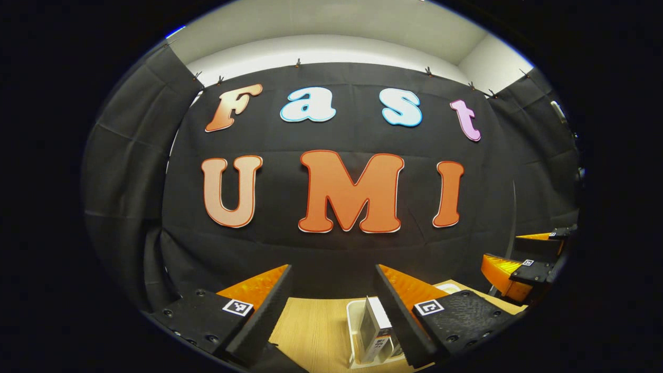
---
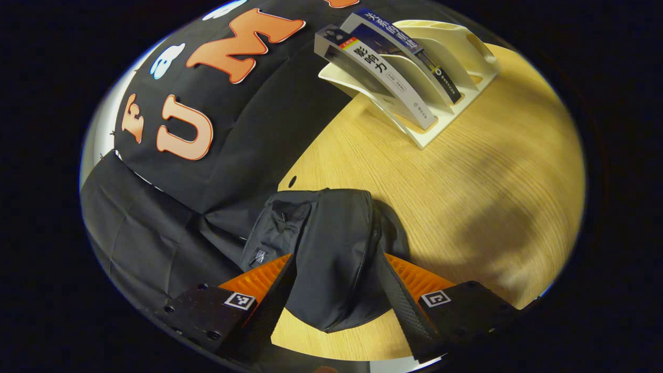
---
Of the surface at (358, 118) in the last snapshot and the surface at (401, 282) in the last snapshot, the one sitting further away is the surface at (358, 118) in the last snapshot.
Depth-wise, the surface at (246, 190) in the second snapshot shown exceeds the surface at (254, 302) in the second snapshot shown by 734 mm.
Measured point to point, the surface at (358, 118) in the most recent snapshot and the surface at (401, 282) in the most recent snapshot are 485 mm apart.
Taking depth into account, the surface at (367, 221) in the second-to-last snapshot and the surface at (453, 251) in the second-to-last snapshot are 510 mm apart.
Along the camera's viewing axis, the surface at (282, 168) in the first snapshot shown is 603 mm out.
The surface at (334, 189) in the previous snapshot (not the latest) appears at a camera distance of 591 mm.
